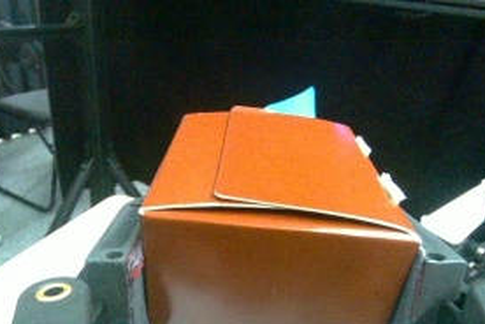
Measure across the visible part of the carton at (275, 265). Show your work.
Physical size ≈ 5.3 cm
Opposite edges: (146, 265), (410, 265)
Size in the image = 410 − 146 = 264 px
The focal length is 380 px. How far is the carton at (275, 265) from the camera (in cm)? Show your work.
Distance = focal length × physical size / size in the image = 380 × 5.3 / 264 = 7.6 cm
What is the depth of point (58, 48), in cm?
131.4
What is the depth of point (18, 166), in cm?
208.5
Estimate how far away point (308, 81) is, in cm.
118.0
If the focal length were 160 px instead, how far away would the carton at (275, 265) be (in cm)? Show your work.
Distance = focal length × physical size / size in the image = 160 × 5.3 / 264 = 3.2 cm
